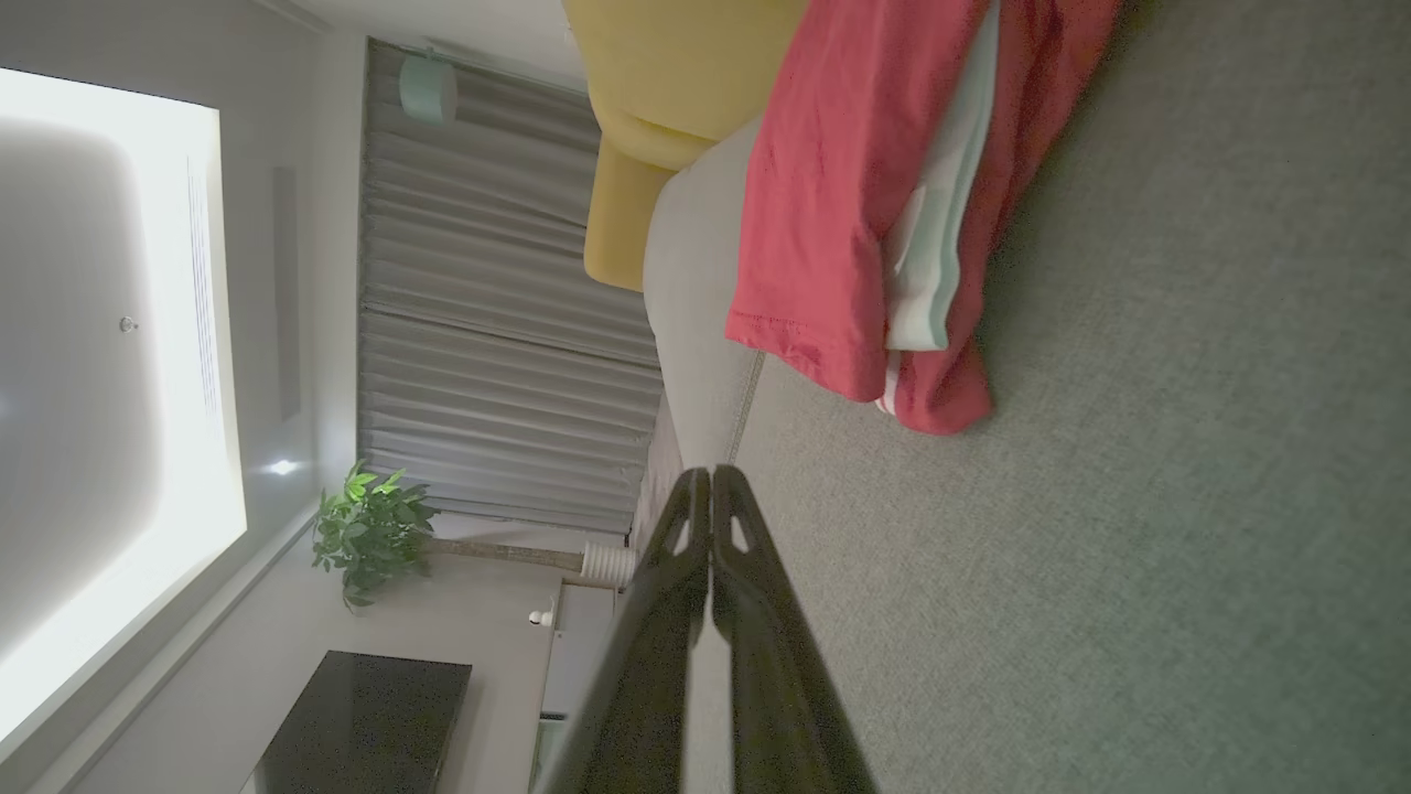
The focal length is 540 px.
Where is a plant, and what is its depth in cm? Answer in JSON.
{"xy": [375, 519], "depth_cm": 317.0}
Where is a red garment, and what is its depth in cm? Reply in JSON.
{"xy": [874, 62], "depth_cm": 16.4}
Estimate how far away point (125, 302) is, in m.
2.116
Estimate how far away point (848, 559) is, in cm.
23.3
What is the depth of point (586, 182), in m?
3.396
